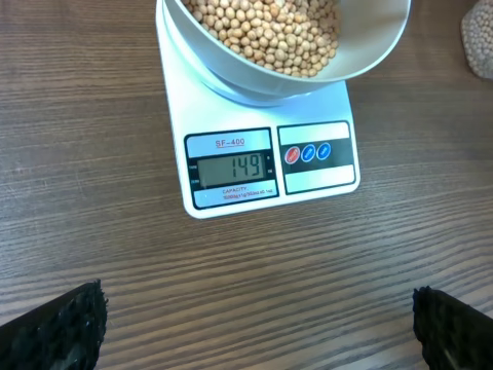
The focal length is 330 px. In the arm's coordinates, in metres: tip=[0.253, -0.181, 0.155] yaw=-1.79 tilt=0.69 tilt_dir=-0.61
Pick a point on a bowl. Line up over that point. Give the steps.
Bowl: at (375, 19)
Going straight down, the gripper lands at: (199, 265)
Gap right in the image ~ 0.109 m
Gap up in the image ~ 0.178 m
Image right, in the arm's axes = (cos(yaw), sin(yaw)) = (cos(-1.79), sin(-1.79)) = (-0.217, -0.976)
Image up, in the arm's axes = (-sin(yaw), cos(yaw)) = (0.976, -0.217)
Move = gap right * image right + gap up * image up = 0.109 * (-0.217, -0.976) + 0.178 * (0.976, -0.217) = (0.150, -0.145) m
Goal = tip + move = (0.253, -0.181) + (0.150, -0.145) = (0.403, -0.326) m
Length of the move = sqrt(0.150**2 + (-0.145)**2) = 0.209 m
Already lined up (within 0.02 m)? 0.209 >= 0.02, so no
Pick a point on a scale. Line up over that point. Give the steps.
Scale: at (268, 154)
Going straight down, the gripper lands at: (199, 265)
Gap right in the image ~ 0.048 m
Gap up in the image ~ 0.087 m
Image right, in the arm's axes = (cos(yaw), sin(yaw)) = (cos(-1.79), sin(-1.79)) = (-0.217, -0.976)
Image up, in the arm's axes = (-sin(yaw), cos(yaw)) = (0.976, -0.217)
Move = gap right * image right + gap up * image up = 0.048 * (-0.217, -0.976) + 0.087 * (0.976, -0.217) = (0.074, -0.066) m
Goal = tip + move = (0.253, -0.181) + (0.074, -0.066) = (0.327, -0.247) m
Length of the move = sqrt(0.074**2 + (-0.066)**2) = 0.099 m
Already lined up (within 0.02 m)? 0.099 >= 0.02, so no
